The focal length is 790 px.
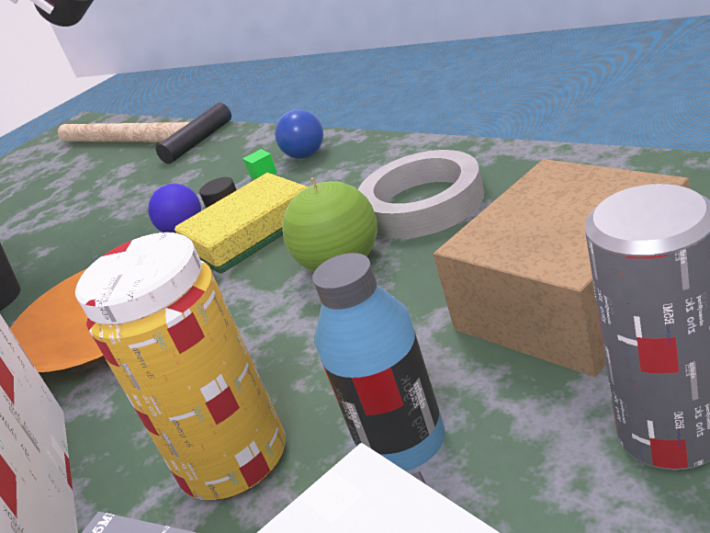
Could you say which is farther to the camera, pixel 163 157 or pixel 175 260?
pixel 163 157

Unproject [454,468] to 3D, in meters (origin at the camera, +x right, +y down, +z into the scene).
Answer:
(0.053, 0.108, 0.426)

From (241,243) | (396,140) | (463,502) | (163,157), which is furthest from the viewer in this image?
(163,157)

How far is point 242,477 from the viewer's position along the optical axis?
44.4 cm

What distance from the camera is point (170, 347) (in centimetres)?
39.4

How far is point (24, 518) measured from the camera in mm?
387

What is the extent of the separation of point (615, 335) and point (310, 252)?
0.932ft

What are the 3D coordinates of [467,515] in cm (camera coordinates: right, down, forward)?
(3.9, 8.6, 27.6)

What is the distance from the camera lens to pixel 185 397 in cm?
40.9

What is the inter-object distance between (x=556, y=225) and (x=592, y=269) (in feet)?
0.439

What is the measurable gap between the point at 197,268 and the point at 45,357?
0.944 feet

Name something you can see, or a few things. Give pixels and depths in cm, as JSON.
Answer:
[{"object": "sponge", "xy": [241, 221], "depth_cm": 68.6}, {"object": "ball", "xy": [173, 207], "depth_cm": 73.6}, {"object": "box", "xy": [535, 264], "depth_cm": 45.1}]

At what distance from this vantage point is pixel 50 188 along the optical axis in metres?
0.992

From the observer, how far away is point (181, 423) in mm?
418

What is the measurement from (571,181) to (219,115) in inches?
22.69

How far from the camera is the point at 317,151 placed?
2.775 feet

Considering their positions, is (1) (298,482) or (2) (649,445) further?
(1) (298,482)

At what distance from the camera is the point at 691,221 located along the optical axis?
1.049 feet
